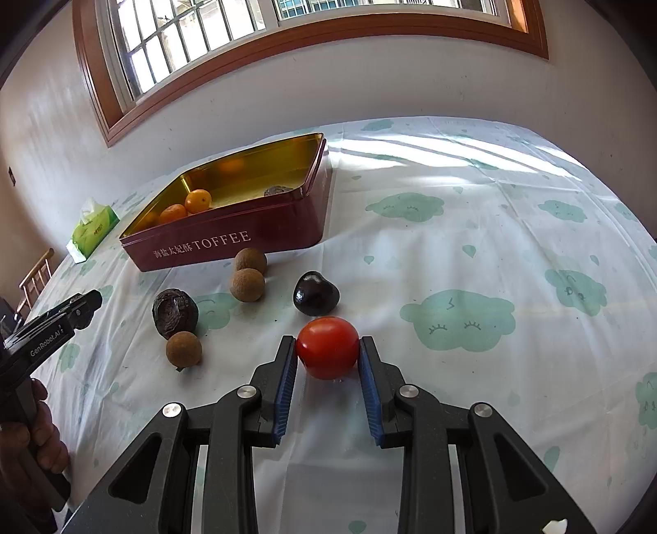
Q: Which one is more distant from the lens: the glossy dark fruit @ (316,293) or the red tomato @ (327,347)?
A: glossy dark fruit
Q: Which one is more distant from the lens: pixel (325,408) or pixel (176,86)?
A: pixel (176,86)
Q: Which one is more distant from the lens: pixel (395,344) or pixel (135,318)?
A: pixel (135,318)
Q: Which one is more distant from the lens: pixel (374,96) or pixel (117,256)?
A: pixel (374,96)
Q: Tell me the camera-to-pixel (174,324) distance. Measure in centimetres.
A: 14.8
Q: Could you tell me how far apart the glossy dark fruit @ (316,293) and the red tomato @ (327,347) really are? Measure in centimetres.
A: 4.3
